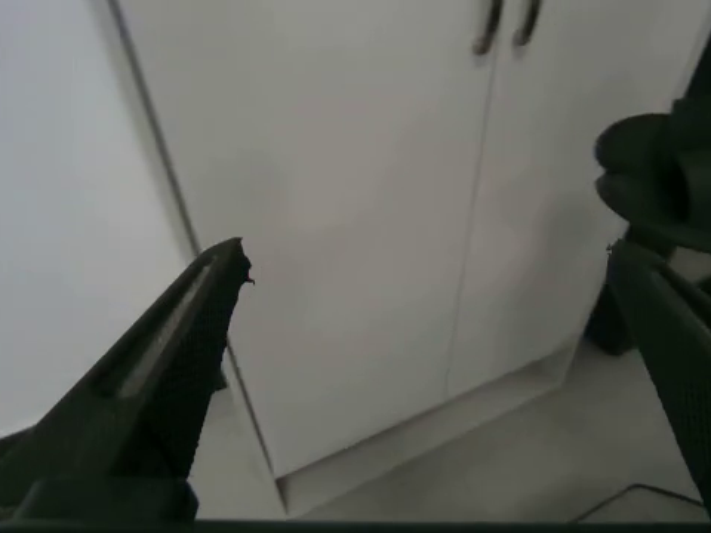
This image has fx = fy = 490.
Operator: If you measured straight from pixel (x=464, y=493) to pixel (x=261, y=54) with a ruler, what would you get?
[A] 748 mm
[B] 395 mm
Robot: A
Operator: Need to know how much deeper pixel (x=520, y=502) is than pixel (x=261, y=54).
[A] 452 mm
[B] 214 mm
Robot: A
Operator: the depth at pixel (x=365, y=242)?
[A] 482 mm
[B] 284 mm
[C] 1395 mm
[D] 820 mm
Robot: A
Operator: How much farther into the scene does pixel (x=653, y=449) lie than pixel (x=655, y=144)?
[A] 1717 mm
[B] 316 mm
[C] 977 mm
[D] 556 mm
Robot: D
Operator: Which one is closer up, pixel (x=464, y=493) or pixel (x=576, y=117)?
[A] pixel (x=464, y=493)
[B] pixel (x=576, y=117)
Robot: B
